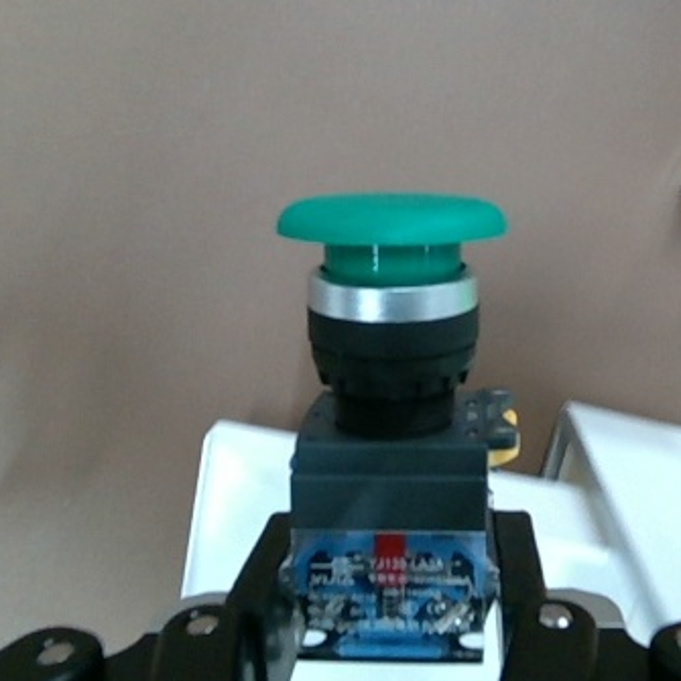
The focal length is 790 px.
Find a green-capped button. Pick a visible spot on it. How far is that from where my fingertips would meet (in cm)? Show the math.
Where the fingertips would meet: pixel (397, 551), depth ≈ 16.4 cm
Green-capped button: pixel (385, 240), depth ≈ 12.6 cm
Forward = object depth - fingertip depth = 12.6 - 16.4 = -3.8 cm
Right of the fingertips ≈ 0.1 cm
Down from the fingertips ≈ -6.4 cm
Straight-line distance = √(forward² + right² + down²) = √((-3.8)² + 0.1² + (-6.4)²) = 7.4 cm
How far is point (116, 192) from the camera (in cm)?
42.5
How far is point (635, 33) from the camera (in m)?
0.408
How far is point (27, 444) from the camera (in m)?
0.458
